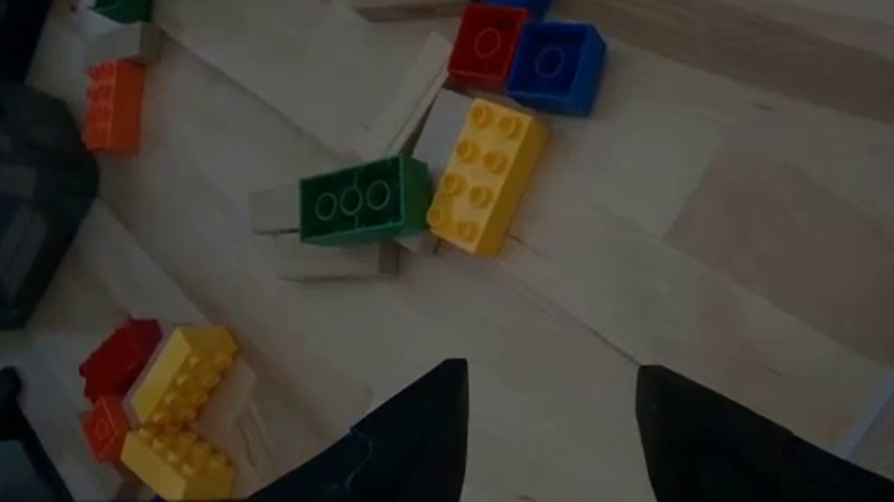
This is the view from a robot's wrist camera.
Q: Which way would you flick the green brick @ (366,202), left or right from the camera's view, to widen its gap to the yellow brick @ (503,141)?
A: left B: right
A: A: left
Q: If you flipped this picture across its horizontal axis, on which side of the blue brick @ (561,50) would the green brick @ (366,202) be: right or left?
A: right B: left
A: B: left
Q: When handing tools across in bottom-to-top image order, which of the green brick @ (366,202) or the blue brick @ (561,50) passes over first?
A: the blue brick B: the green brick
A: B: the green brick
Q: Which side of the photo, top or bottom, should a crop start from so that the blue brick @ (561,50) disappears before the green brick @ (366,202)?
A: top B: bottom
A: A: top
